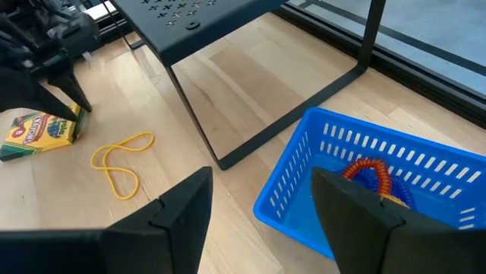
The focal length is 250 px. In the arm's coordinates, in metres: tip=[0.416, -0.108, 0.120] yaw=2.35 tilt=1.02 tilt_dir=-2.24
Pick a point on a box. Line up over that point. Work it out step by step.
Box: at (41, 132)
Spot straight below the gripper: (278, 229)
Offset right in the image ~ -0.316 m
Offset up in the image ~ 0.155 m
Image right, in the arm's axes = (cos(yaw), sin(yaw)) = (cos(2.35), sin(2.35)) = (-0.703, 0.711)
Image up, in the arm's axes = (-sin(yaw), cos(yaw)) = (-0.711, -0.703)
Move = offset right * image right + offset up * image up = -0.316 * (-0.703, 0.711) + 0.155 * (-0.711, -0.703) = (0.112, -0.334) m
New position = tip + move = (0.416, -0.108) + (0.112, -0.334) = (0.528, -0.442) m
Distance to move = sqrt(0.112**2 + (-0.334)**2) = 0.352 m
Lined up to begin with (within 0.02 m)? 0.352 >= 0.02, so no
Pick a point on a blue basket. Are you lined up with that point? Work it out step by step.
Blue basket: at (335, 139)
Spot straight below the gripper: (278, 229)
Offset right in the image ~ 0.057 m
Offset up in the image ~ 0.087 m
Image right, in the arm's axes = (cos(yaw), sin(yaw)) = (cos(2.35), sin(2.35)) = (-0.703, 0.711)
Image up, in the arm's axes = (-sin(yaw), cos(yaw)) = (-0.711, -0.703)
Move = offset right * image right + offset up * image up = 0.057 * (-0.703, 0.711) + 0.087 * (-0.711, -0.703) = (-0.102, -0.021) m
New position = tip + move = (0.416, -0.108) + (-0.102, -0.021) = (0.314, -0.129) m
Distance to move = sqrt((-0.102)**2 + (-0.021)**2) = 0.104 m
Lined up (within 0.02 m)? 0.104 >= 0.02, so no
